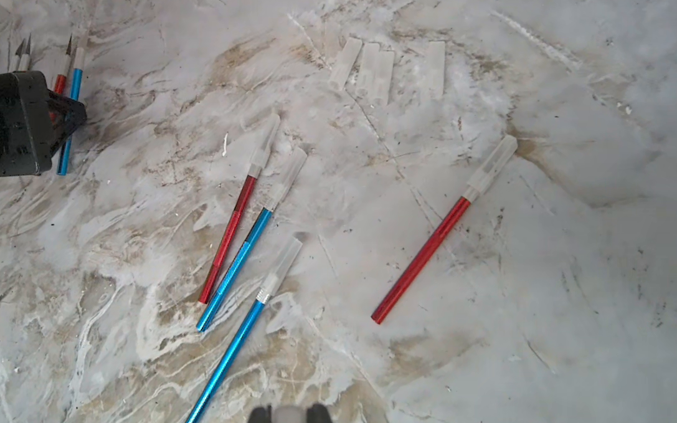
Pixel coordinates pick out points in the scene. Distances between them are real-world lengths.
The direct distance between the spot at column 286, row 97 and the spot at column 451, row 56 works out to 0.126 m.
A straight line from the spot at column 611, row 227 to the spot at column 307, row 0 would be 0.267 m long.
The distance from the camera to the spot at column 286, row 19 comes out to 0.345 m.
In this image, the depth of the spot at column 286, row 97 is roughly 0.329 m.
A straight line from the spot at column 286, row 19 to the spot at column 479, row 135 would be 0.179 m long.
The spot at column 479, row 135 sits 0.297 m from the camera.
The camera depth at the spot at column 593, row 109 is 0.288 m.
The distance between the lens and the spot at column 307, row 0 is 0.346 m.
